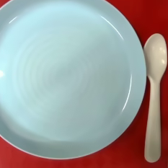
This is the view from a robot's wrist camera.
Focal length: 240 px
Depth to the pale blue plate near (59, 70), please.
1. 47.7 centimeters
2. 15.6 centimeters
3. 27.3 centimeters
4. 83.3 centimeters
3. 27.3 centimeters

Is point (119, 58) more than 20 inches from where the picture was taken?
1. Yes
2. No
2. No

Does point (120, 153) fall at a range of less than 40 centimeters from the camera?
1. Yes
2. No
1. Yes

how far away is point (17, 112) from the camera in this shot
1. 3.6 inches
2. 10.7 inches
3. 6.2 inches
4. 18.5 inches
2. 10.7 inches

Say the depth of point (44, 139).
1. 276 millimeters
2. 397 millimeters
1. 276 millimeters

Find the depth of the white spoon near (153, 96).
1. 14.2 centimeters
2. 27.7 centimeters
2. 27.7 centimeters

